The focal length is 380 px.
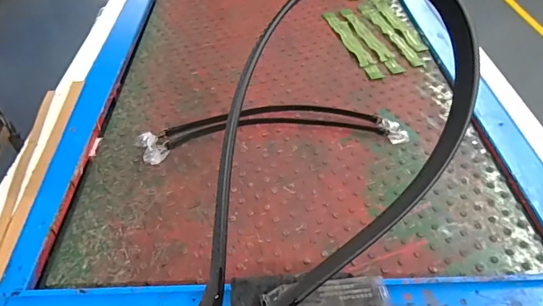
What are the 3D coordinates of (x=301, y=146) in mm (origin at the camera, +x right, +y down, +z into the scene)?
(62, -13, 772)

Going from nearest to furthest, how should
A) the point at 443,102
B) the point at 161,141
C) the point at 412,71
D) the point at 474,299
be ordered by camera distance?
the point at 474,299, the point at 161,141, the point at 443,102, the point at 412,71

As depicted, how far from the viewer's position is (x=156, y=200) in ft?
2.214

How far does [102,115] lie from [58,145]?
118 millimetres

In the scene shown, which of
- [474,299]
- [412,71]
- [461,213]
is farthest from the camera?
[412,71]

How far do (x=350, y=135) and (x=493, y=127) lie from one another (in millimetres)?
301

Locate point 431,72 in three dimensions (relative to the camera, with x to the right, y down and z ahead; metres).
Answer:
(0.396, -0.199, 0.943)

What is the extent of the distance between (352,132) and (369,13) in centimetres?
55.6

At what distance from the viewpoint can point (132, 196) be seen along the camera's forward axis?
681 millimetres

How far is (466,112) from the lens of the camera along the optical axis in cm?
18.2

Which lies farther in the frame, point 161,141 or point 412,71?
point 412,71

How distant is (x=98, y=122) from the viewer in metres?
0.805

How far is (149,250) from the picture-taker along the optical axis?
0.606 metres

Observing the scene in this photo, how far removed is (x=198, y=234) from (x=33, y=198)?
29.2 cm

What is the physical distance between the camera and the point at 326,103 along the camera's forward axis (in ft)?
2.848

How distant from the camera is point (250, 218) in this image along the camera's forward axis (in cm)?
64.7

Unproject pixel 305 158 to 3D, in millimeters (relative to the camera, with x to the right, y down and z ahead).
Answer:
(66, 12, 749)

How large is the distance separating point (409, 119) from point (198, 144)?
1.511 ft

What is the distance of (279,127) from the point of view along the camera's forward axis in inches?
31.88

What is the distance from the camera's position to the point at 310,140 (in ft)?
2.577

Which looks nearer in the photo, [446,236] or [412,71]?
[446,236]

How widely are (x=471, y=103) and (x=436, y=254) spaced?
493 mm

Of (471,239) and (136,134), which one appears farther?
(136,134)
